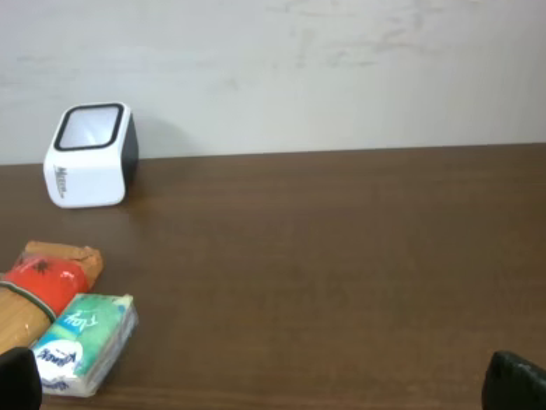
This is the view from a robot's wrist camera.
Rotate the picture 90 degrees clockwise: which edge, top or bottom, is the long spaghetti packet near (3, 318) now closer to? top
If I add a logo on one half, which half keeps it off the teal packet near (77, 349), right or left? right
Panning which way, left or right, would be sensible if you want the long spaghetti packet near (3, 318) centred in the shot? left
